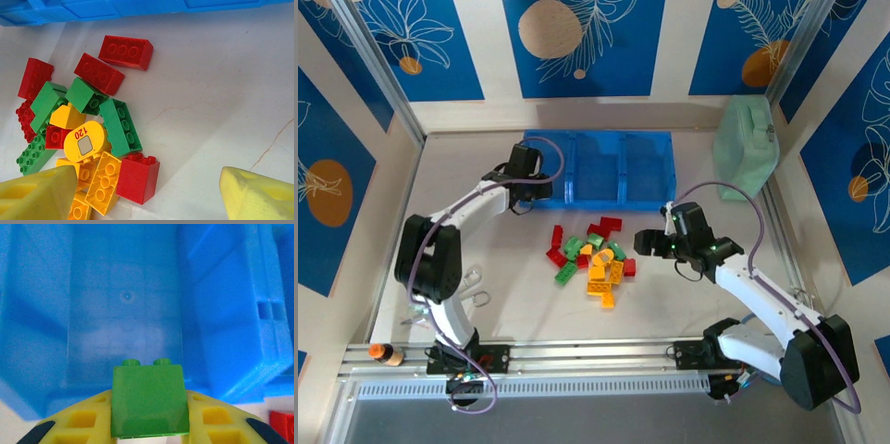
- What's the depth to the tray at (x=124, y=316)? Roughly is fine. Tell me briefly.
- The depth of the tray at (x=124, y=316) is 8 inches.
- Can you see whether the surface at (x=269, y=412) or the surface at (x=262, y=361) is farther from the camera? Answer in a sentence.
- Between the surface at (x=262, y=361) and the surface at (x=269, y=412), the one that lies farther from the camera is the surface at (x=269, y=412).
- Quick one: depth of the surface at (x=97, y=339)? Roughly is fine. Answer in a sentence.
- The z-distance from the camera to the surface at (x=97, y=339) is 8 inches.
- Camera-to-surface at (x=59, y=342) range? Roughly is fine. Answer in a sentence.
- Measured from the camera, the surface at (x=59, y=342) is 6 inches away.
